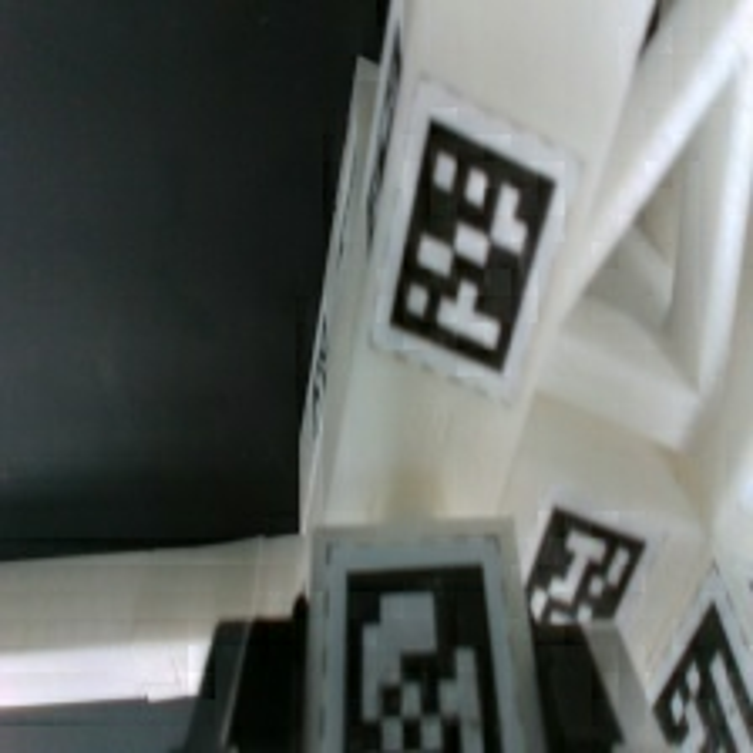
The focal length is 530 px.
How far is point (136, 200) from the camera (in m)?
0.187
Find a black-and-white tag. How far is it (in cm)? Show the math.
Position in the image: (479, 220)
Edge pixels: (397, 217), (547, 265)
Size in pixels = √((547 − 397)² + (265 − 217)²) = 157 px
True size ≈ 2.5 cm
Distance from the camera = focal length × true size ÷ size in pixels = 530 × 2.5 ÷ 157 = 8.4 cm
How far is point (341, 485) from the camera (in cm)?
10.3
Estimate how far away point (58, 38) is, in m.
0.169
